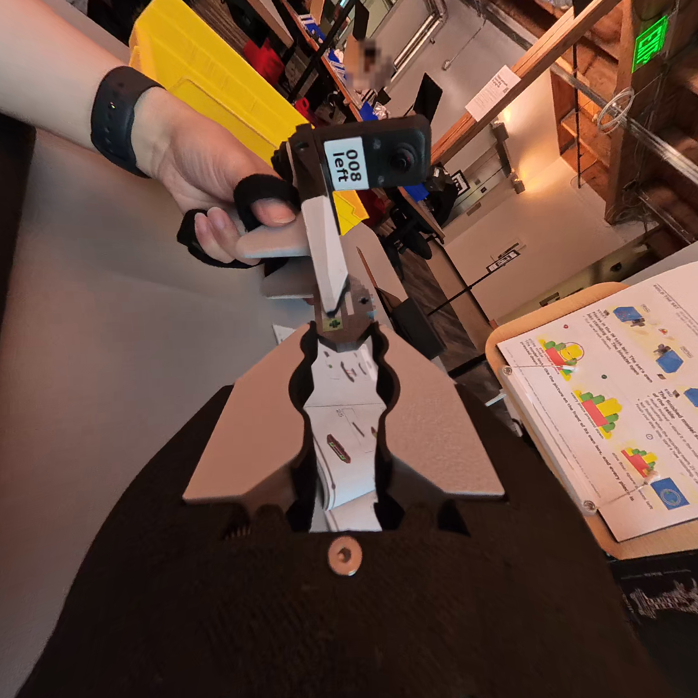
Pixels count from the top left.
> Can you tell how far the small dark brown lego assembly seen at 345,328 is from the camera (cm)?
14.0 cm.
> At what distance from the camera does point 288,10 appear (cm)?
331.9 cm.
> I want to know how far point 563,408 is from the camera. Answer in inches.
16.5 in.
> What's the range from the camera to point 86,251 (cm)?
22.0 cm.
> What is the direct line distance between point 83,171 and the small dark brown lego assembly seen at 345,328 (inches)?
11.5 in.
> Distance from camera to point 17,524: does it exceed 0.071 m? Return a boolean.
True
